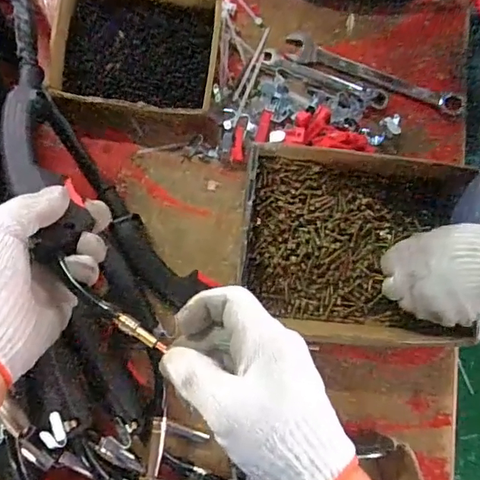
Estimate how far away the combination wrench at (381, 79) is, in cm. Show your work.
Edges: (285, 42), (461, 111)
True size across the line of sight ≈ 22.1 cm
Apparent size = √((461 − 285)² + (111 − 42)²) = 189 px
Focal length ≈ 500 px
Distance = focal length × true size / apparent size = 500 × 22.1 / 189 = 58.5 cm
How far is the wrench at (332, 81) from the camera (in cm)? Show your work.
Edges: (262, 56), (387, 103)
True size across the line of sight ≈ 15.5 cm
Apparent size = √((387 − 262)² + (103 − 56)²) = 134 px
Distance = focal length × true size / apparent size = 500 × 15.5 / 134 = 57.8 cm
